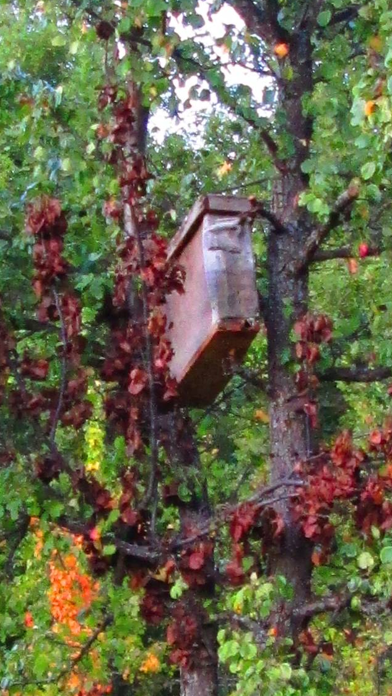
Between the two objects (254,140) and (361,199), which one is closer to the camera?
(361,199)

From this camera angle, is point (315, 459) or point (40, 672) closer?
point (315, 459)

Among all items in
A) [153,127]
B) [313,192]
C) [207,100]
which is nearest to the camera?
[313,192]

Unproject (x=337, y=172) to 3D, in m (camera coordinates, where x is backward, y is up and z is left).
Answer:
(-3.79, 0.52, -0.42)

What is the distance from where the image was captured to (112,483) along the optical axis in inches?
171

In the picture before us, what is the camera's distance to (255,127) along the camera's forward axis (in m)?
4.15

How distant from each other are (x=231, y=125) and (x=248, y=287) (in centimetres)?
201

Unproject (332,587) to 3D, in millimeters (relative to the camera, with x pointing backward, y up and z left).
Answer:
(-4719, -876, -497)

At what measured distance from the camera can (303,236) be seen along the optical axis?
434 cm

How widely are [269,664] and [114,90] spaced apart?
5.60ft

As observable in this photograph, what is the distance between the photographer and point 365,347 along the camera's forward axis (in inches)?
183

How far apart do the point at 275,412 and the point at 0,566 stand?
114 cm

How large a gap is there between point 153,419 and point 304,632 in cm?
79

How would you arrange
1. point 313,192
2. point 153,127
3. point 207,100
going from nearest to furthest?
1. point 313,192
2. point 207,100
3. point 153,127

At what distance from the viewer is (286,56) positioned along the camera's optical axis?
440 centimetres

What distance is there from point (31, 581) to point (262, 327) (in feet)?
6.12

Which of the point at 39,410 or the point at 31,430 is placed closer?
the point at 39,410

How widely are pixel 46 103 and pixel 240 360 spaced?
1199 mm

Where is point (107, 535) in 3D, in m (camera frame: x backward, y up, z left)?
(-3.99, -0.58, 0.28)

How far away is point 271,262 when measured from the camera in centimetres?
435

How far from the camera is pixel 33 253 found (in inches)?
147

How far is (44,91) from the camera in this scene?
4131 mm

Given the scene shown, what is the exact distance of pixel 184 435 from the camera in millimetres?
4127
